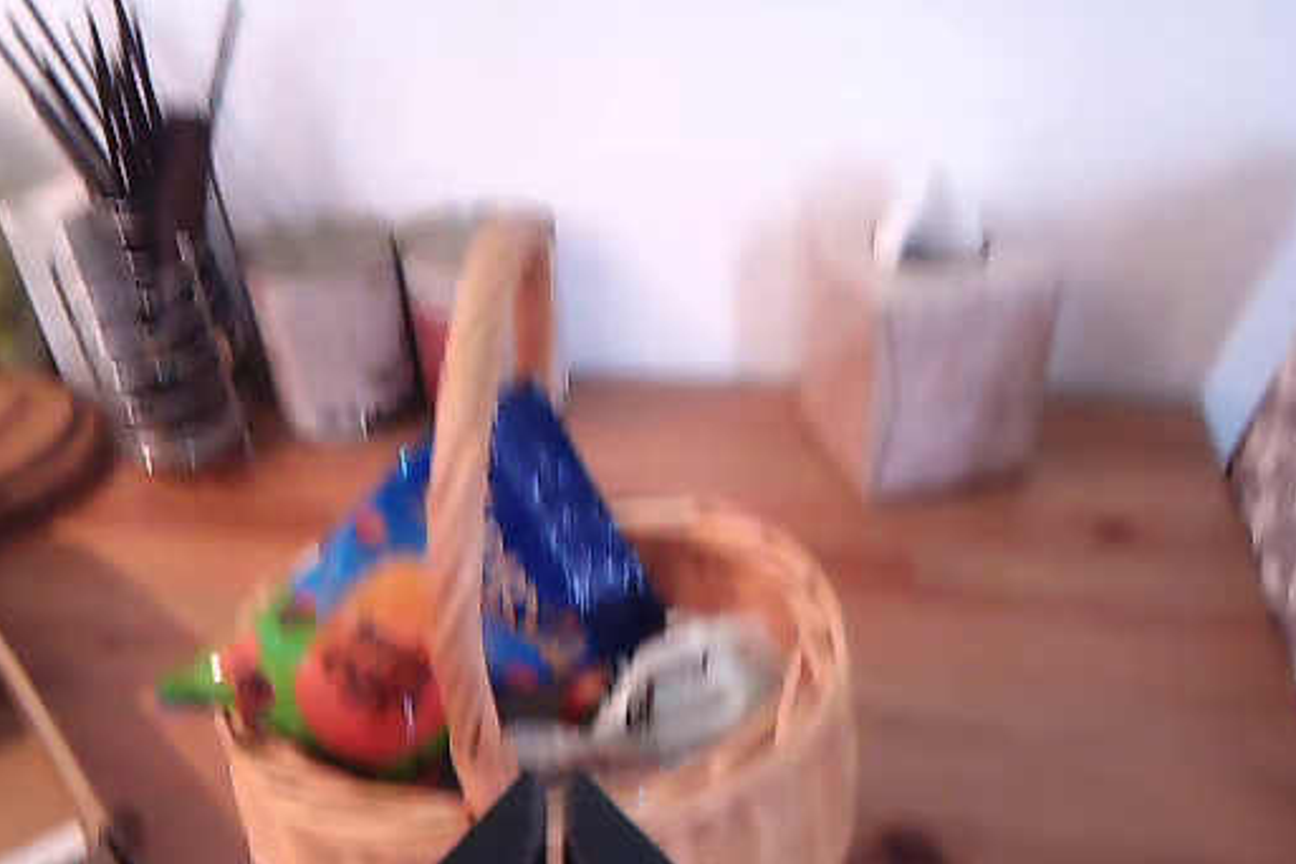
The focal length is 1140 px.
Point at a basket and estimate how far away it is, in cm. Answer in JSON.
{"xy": [751, 817], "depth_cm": 33.1}
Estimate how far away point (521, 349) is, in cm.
37.0
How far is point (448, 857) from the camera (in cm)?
10.7
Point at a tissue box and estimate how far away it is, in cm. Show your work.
Location: (925, 354)
Edges: (805, 361), (1044, 370)
Size in pixels = sqrt((1044 - 805)^2 + (370 - 361)^2) = 239 px
Actual size ≈ 13.1 cm
Depth = focal length * actual size / size in pixels = 1140 * 13.1 / 239 = 62.5 cm
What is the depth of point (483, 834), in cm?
11.2
